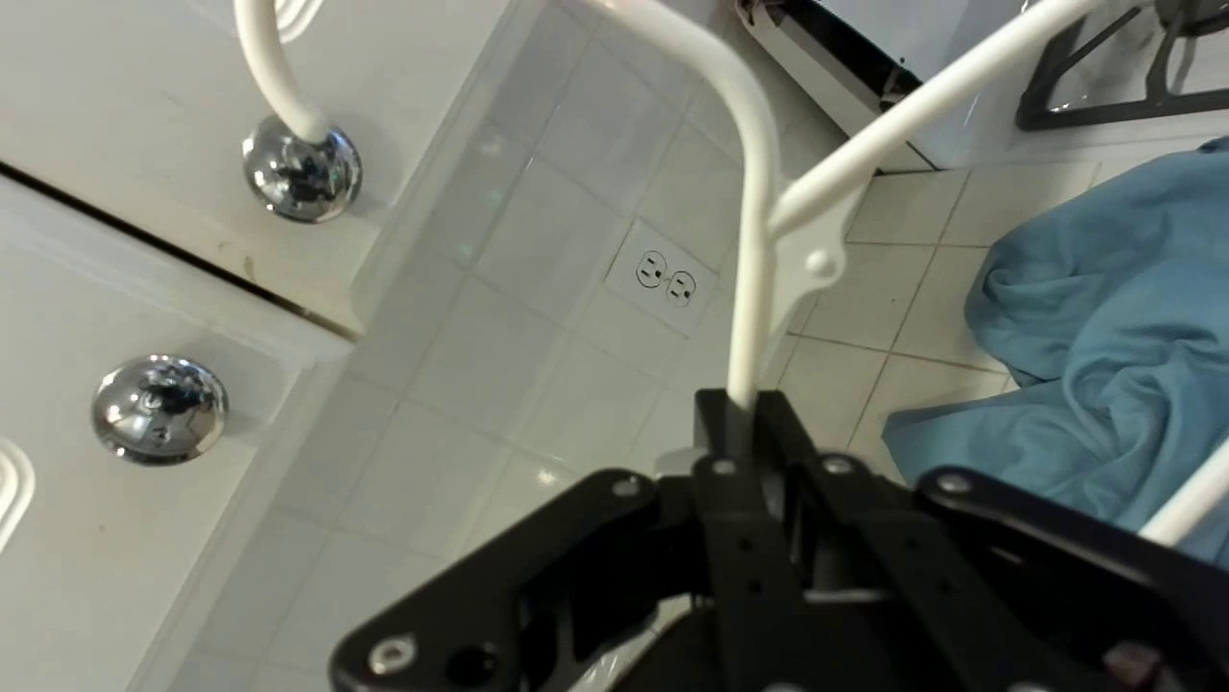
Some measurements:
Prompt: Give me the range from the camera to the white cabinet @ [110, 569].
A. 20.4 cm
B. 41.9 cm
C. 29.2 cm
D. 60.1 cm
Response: A. 20.4 cm

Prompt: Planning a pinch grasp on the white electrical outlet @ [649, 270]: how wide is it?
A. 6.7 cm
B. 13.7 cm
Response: A. 6.7 cm

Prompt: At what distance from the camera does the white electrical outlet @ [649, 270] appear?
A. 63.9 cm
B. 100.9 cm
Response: A. 63.9 cm

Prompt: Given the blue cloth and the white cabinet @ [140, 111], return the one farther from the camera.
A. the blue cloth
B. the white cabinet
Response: A. the blue cloth

